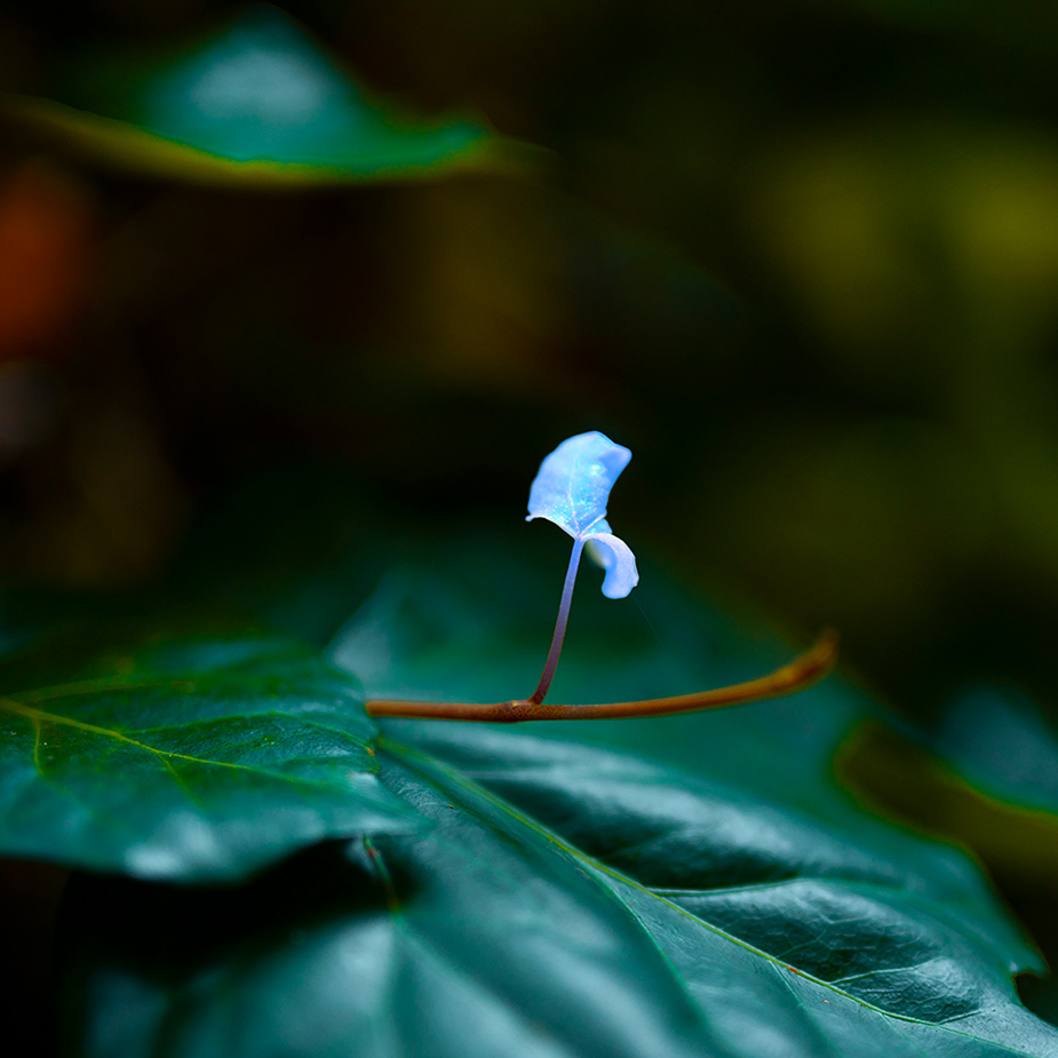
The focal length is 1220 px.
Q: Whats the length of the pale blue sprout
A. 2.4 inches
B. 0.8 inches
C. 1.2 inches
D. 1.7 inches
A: B
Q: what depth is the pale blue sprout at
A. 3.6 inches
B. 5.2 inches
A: A
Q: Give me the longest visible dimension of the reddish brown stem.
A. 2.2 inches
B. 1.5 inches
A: B
